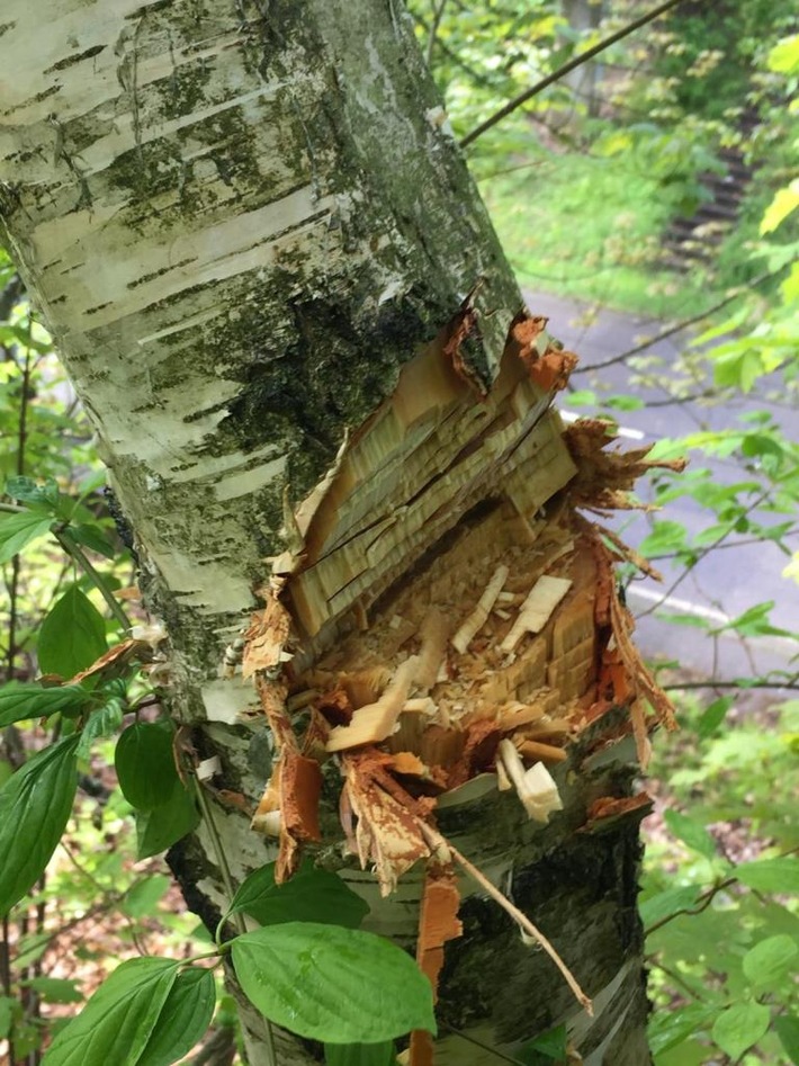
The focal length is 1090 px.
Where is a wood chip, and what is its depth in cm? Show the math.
Location: (376, 713)
Edges: (337, 751), (418, 659)
Size in pixels = sqrt((418 - 337)^2 + (751 - 659)^2) = 123 px
True size ≈ 5.7 cm
Distance from the camera = focal length * true size / size in pixels = 1090 * 5.7 / 123 = 50.5 cm
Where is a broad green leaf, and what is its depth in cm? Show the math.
Location: (332, 983)
Edges: (233, 956), (431, 1008)
Size in pixels = sqrt((431 - 233)^2 + (1008 - 956)^2) = 205 px
True size ≈ 8.2 cm
Distance from the camera = focal length * true size / size in pixels = 1090 * 8.2 / 205 = 43.6 cm
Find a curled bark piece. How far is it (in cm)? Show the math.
Location: (266, 637)
Edges: (250, 677), (276, 594)
Size in pixels = sqrt((276 - 250)^2 + (677 - 594)^2) = 87 px
True size ≈ 3.9 cm
Distance from the camera = focal length * true size / size in pixels = 1090 * 3.9 / 87 = 48.9 cm
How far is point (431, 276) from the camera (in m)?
0.492
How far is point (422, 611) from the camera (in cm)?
55.8
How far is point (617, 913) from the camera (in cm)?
59.9
